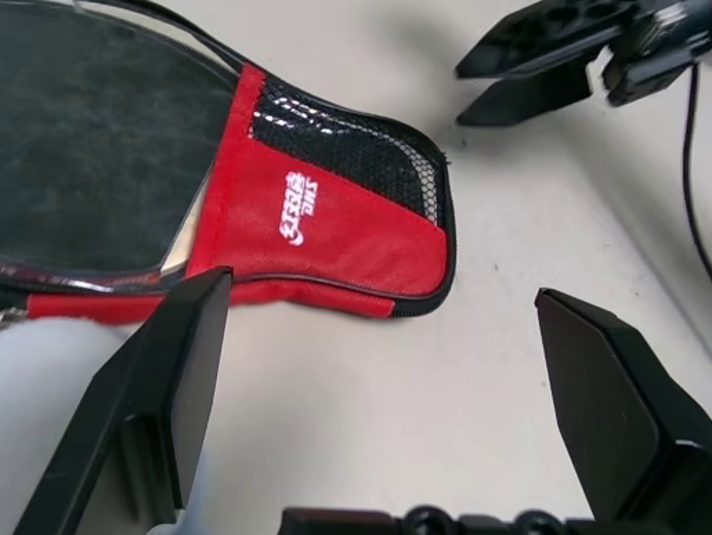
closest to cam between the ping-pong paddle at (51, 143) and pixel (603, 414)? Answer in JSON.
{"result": "pixel (603, 414)"}
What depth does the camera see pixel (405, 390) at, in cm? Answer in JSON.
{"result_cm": 23.5}
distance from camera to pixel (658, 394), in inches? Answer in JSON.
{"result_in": 3.4}
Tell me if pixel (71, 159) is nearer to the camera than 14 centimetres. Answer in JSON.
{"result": false}
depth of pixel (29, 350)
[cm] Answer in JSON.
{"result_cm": 14.1}
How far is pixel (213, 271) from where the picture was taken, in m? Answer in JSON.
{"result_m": 0.120}
